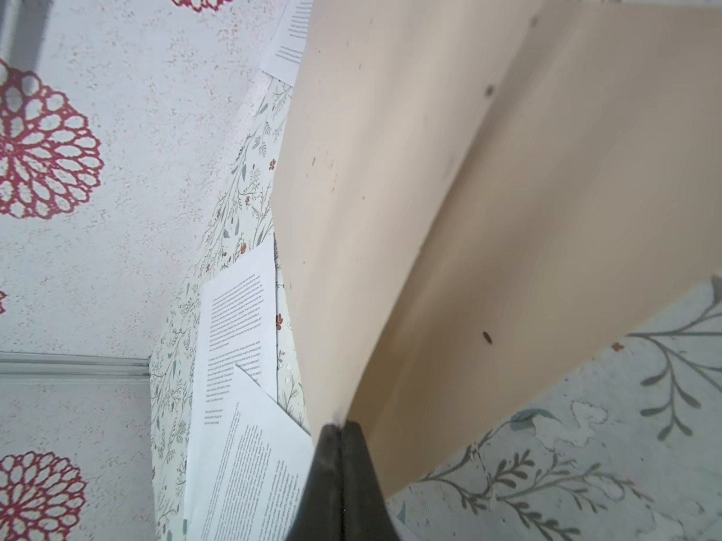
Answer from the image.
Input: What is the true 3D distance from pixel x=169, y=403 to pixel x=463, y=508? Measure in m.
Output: 0.515
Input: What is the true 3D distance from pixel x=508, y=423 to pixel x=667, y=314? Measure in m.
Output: 0.079
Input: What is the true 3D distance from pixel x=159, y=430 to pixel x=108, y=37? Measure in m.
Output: 0.575
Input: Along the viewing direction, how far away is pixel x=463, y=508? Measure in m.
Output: 0.162
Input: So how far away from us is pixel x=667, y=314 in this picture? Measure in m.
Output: 0.129
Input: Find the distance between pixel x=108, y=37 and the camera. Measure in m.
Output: 0.398
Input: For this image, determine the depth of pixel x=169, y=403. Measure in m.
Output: 0.496
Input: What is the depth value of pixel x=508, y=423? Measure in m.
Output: 0.157
